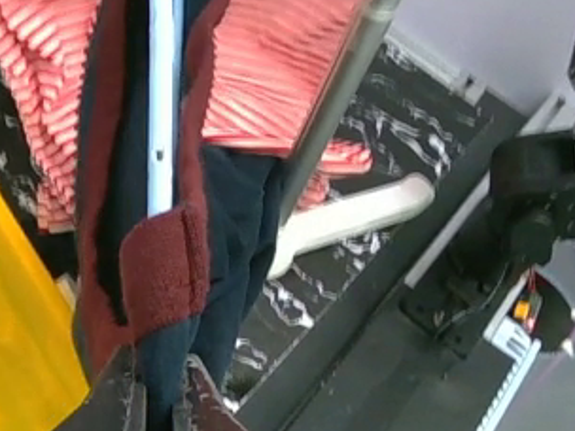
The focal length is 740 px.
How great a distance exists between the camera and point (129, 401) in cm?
10.4

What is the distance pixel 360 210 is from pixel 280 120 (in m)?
0.120

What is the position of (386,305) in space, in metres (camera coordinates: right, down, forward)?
(0.085, 0.079, 0.661)

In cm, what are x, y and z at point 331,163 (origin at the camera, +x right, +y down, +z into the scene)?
(3.4, -4.1, 61.1)

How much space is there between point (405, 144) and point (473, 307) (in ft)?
0.653

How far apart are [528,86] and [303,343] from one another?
507mm

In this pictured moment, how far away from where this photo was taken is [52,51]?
0.520 metres

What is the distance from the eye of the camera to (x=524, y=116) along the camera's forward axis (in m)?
0.905

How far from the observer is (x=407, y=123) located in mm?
816

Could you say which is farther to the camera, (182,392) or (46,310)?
(46,310)

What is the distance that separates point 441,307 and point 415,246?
0.073 m

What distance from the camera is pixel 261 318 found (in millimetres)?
609

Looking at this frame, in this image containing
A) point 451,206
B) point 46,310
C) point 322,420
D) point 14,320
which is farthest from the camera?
point 451,206

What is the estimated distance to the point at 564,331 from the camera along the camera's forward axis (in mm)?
705

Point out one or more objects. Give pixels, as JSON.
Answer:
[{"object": "pale blue hanger", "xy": [156, 29]}]

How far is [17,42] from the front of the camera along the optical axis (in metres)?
0.508

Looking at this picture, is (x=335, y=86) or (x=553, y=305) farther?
(x=553, y=305)

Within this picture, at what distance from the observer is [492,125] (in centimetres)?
86.4
